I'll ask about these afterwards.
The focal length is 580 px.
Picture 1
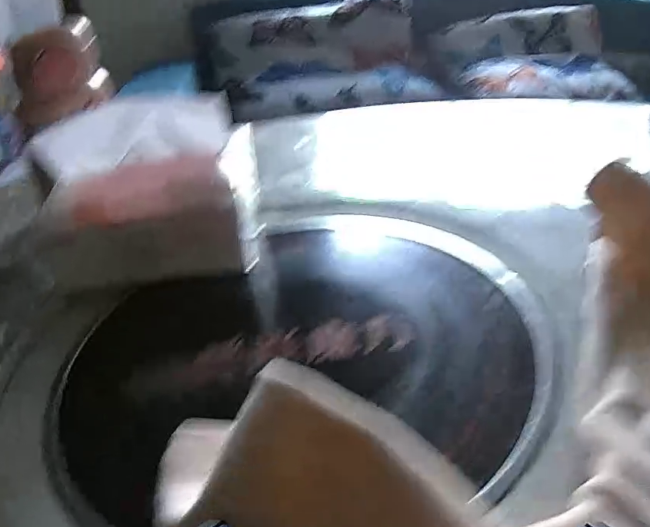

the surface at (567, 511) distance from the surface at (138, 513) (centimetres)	15.5
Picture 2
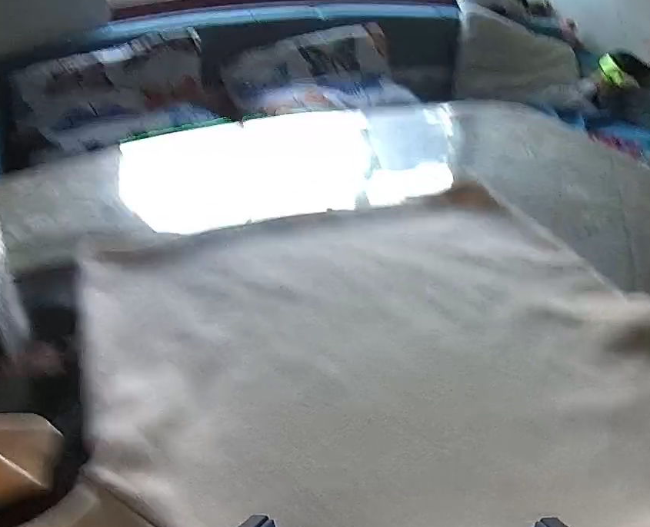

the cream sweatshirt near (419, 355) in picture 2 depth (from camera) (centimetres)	25.1
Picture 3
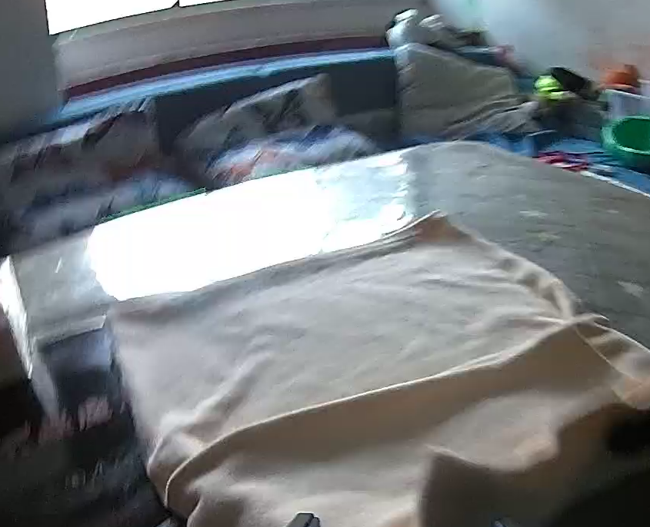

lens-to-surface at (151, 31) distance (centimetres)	247.1
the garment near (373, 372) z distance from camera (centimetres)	30.4
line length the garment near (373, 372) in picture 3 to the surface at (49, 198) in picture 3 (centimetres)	160.6
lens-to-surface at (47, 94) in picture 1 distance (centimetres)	37.3
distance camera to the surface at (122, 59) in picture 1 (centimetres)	180.6
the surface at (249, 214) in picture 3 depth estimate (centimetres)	58.8
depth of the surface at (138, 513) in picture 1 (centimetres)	19.1
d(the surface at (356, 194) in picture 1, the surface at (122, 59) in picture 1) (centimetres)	173.1
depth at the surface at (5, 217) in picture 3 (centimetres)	155.3
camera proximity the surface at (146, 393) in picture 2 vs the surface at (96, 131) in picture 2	surface at (146, 393) in picture 2
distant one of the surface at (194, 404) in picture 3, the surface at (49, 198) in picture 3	surface at (49, 198) in picture 3
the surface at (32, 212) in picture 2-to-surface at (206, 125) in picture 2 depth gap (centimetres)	124.0
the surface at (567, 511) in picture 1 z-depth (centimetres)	16.3
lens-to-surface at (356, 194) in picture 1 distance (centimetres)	38.6
